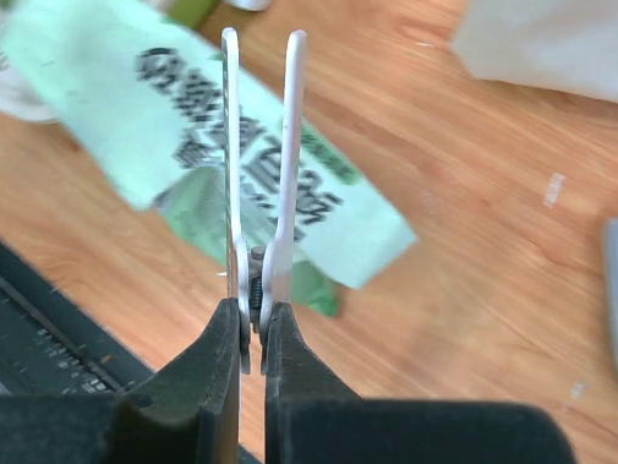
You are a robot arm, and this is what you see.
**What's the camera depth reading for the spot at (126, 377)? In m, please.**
Close to 0.407 metres.

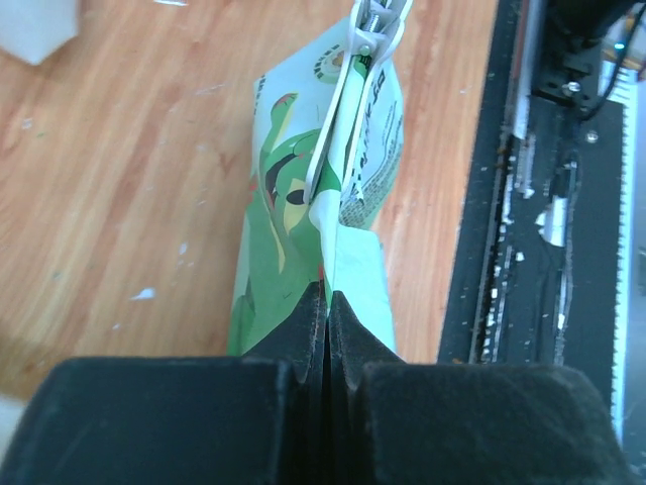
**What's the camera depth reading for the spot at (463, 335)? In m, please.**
Close to 0.337 metres.

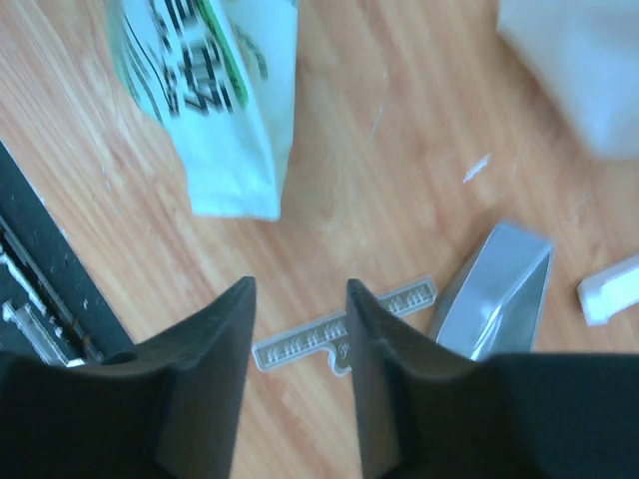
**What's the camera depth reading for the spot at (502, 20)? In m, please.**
Close to 0.245 metres.

